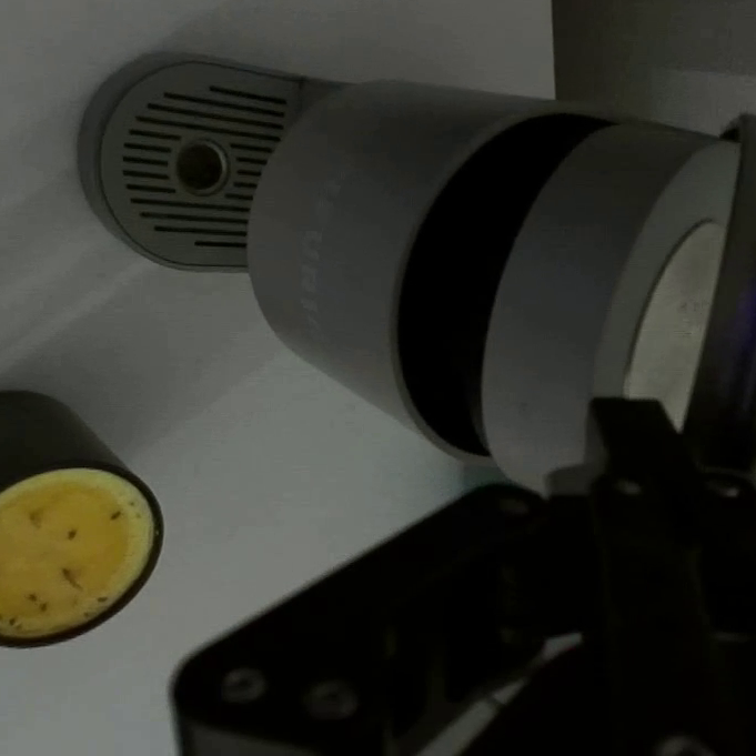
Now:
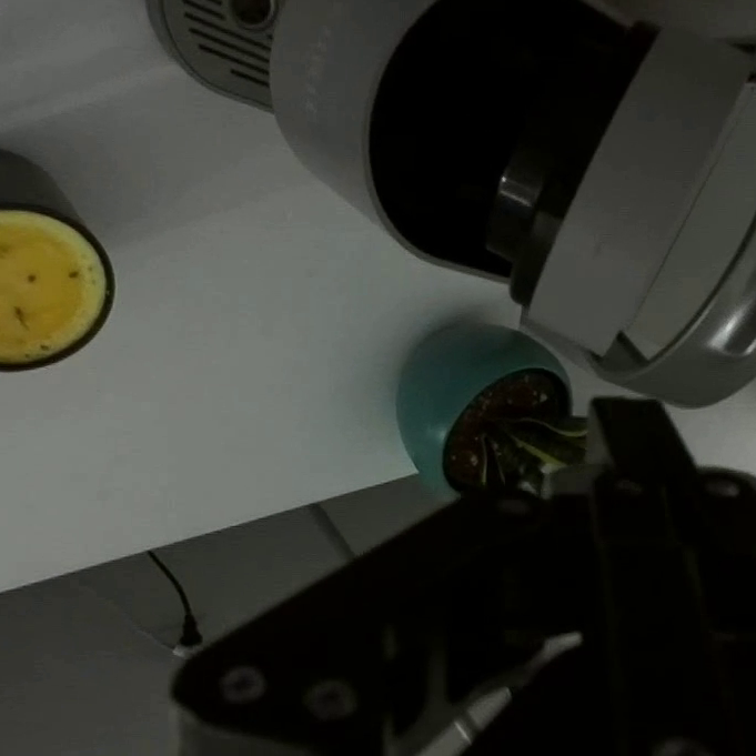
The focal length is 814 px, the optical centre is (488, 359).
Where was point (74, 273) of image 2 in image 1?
[116, 514]
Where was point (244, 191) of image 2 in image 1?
[263, 350]
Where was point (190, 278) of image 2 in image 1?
[229, 454]
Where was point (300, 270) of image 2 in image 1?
[338, 409]
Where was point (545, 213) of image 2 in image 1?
moved
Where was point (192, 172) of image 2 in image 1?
[205, 349]
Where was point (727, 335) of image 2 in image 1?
moved
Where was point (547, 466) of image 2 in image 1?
hidden
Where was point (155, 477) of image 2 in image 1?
hidden
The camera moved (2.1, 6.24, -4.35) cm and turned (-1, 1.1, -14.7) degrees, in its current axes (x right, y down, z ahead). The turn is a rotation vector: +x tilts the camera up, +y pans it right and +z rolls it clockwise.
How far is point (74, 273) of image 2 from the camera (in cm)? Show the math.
Same point in image 1: (116, 514)
Lens distortion: small
With the camera's turn undone = (116, 514) rotated by (1, -1.1, 14.7) degrees = (72, 399)
Parallax in y = 399 - 273 = 126 px
Pixels from centre = 399 - 359 = 40 px
Depth = (focal length * move down - pixels from centre * move ahead) / parallax = (814 * 6.24 - 40 * (-4.35)) / 126 = (5079.36 - (-174)) / 126 = 5253.36 / 126 = 41.7 cm
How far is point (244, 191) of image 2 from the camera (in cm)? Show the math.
Same point in image 1: (263, 350)
Lens distortion: small
With the camera's turn undone = (263, 350) rotated by (1, -1.1, 14.7) degrees = (258, 277)
Parallax in y = 277 - 191 = 86 px
Pixels from centre = 277 - 359 = -82 px
Depth = (focal length * move down - pixels from centre * move ahead) / parallax = (814 * 6.24 - (-82) * (-4.35)) / 86 = (5079.36 - 356.7) / 86 = 4722.66 / 86 = 54.9 cm
